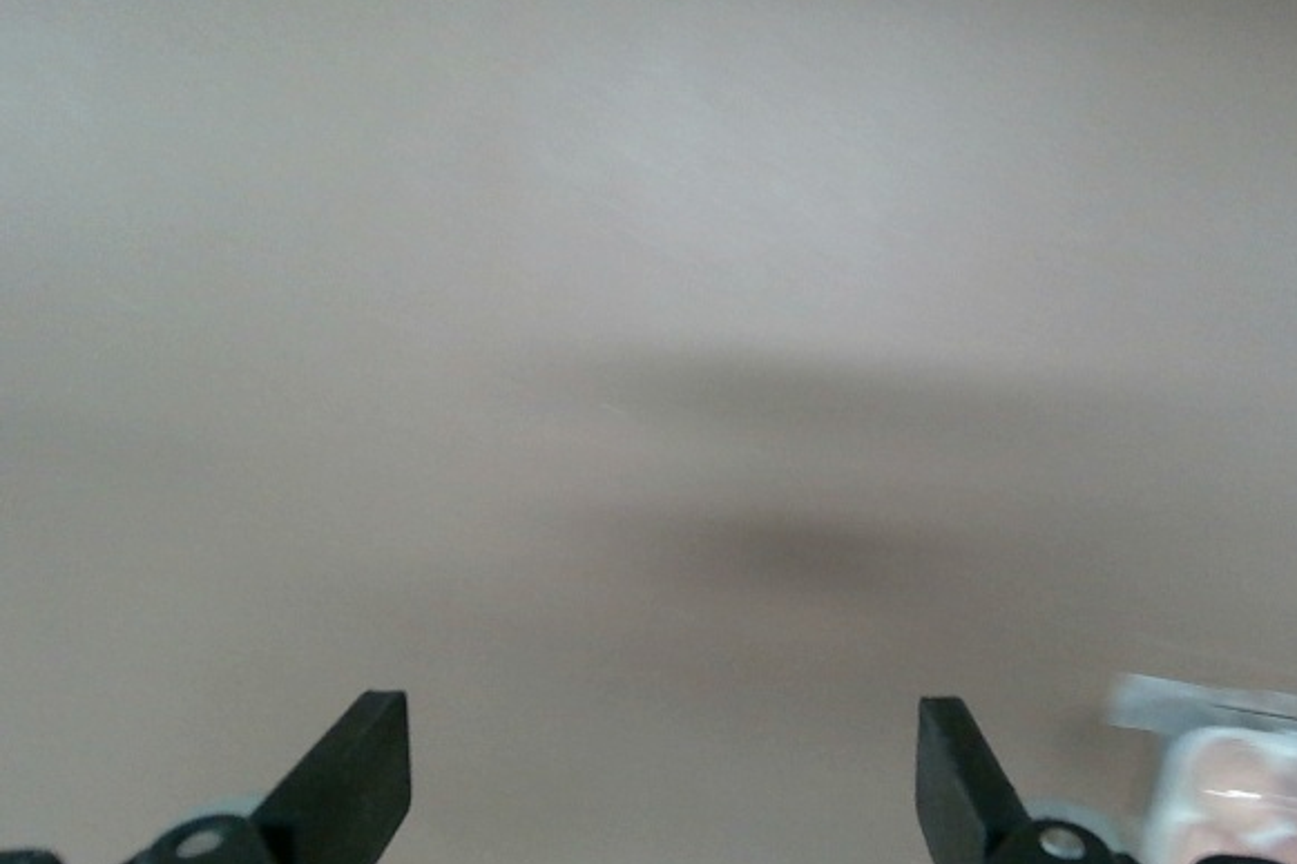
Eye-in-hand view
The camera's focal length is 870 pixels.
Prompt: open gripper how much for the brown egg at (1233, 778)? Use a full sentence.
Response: To fit around the brown egg at (1233, 778), the fingers should spread 42 mm.

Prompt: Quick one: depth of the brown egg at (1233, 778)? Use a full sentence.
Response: The picture puts the brown egg at (1233, 778) at a depth of 437 mm.

